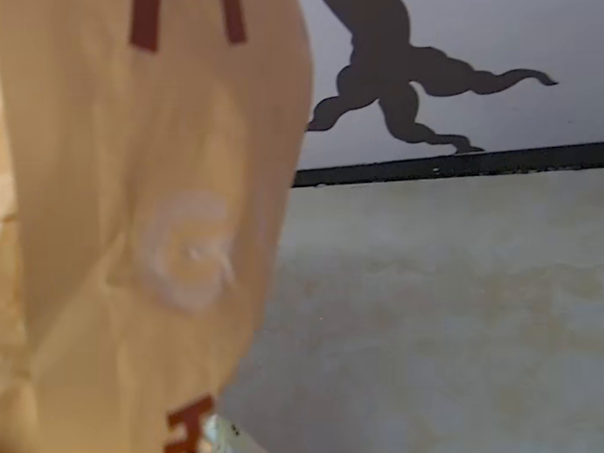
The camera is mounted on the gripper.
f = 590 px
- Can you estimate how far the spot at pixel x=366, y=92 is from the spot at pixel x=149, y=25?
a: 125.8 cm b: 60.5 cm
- b
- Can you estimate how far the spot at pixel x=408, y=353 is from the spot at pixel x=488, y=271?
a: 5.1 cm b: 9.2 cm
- b
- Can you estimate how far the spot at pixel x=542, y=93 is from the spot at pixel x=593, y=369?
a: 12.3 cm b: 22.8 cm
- b
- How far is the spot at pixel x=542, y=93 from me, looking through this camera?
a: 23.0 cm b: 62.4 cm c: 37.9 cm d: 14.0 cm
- b
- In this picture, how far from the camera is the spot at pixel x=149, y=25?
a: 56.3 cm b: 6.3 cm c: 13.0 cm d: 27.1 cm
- b
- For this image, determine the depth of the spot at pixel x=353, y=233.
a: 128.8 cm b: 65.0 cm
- b
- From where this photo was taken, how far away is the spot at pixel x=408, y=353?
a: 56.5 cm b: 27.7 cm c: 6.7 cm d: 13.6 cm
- a
